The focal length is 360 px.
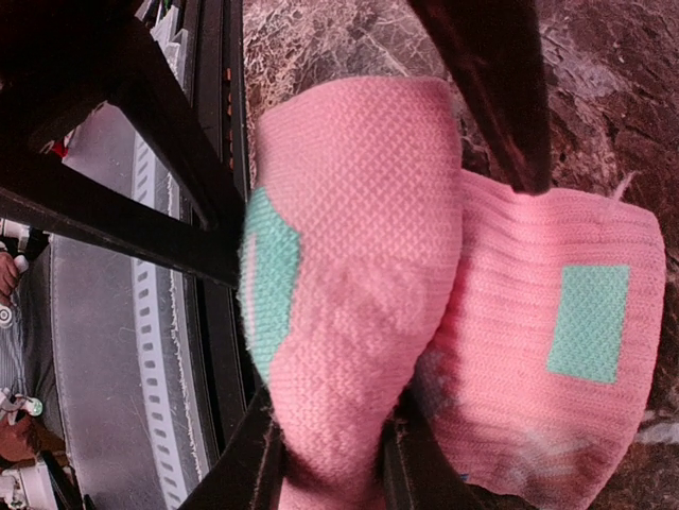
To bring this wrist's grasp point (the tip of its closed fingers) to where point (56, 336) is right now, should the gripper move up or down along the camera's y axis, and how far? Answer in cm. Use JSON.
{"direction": "down", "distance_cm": 8.8}

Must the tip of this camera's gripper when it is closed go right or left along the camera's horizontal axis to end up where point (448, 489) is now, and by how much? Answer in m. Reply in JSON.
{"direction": "right", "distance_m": 0.017}

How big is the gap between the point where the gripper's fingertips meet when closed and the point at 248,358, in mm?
74

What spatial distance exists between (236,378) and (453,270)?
11.5 centimetres

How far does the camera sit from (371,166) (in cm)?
6.1

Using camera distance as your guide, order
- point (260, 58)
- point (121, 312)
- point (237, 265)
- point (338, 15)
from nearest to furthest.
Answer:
1. point (237, 265)
2. point (338, 15)
3. point (260, 58)
4. point (121, 312)

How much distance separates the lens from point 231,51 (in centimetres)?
17.4

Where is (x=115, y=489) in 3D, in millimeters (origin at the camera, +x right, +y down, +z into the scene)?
(-204, 222, 256)

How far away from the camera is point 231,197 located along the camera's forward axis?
3.42 inches

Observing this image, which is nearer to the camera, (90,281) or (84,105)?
(84,105)

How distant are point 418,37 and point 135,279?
0.21 m

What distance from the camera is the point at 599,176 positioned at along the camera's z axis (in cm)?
7.0

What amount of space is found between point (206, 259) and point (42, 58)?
0.199ft

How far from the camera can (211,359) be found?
6.34 inches

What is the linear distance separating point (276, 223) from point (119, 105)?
0.06 metres

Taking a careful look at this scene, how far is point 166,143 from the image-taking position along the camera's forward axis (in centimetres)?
7.8

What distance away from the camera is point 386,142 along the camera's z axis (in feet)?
0.20

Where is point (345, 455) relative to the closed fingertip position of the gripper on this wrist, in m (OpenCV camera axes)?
(0.002, 0.003, -0.026)

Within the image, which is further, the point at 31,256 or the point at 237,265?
the point at 31,256

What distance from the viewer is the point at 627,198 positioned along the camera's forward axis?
66 mm

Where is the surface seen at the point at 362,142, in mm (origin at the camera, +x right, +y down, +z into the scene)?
(6, -20, 61)

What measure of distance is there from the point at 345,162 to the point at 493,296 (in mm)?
39

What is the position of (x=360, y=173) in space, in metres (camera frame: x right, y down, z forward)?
(0.005, -0.014, 0.061)

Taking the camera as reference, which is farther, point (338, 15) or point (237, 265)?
point (338, 15)

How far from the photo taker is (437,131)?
6.2 centimetres

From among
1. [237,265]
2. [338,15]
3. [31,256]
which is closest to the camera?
[237,265]

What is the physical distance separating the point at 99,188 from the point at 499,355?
86 mm
